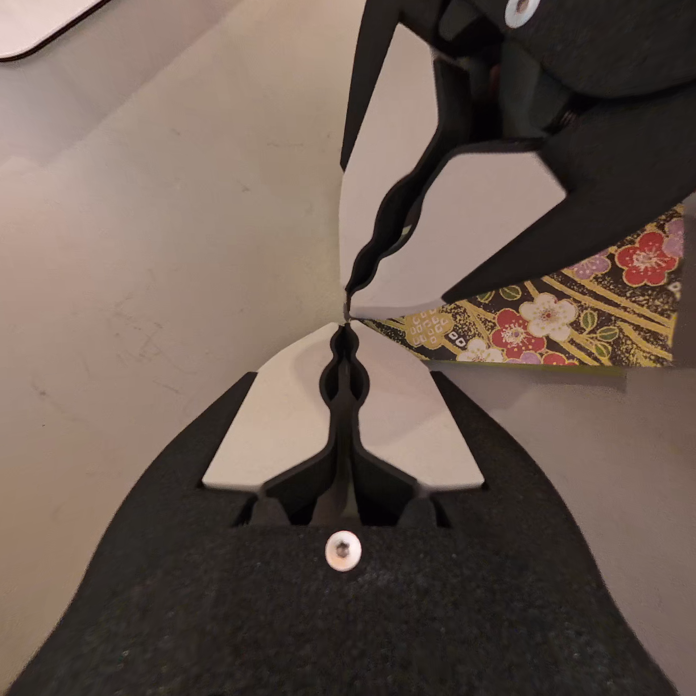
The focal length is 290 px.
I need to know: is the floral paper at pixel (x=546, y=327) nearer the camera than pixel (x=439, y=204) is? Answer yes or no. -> No
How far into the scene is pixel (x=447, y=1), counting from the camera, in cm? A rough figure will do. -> 7 centimeters
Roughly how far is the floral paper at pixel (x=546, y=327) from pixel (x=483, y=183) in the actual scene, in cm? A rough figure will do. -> 9 centimeters
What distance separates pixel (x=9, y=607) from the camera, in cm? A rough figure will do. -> 13 centimeters
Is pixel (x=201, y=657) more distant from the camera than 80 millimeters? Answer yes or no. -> No
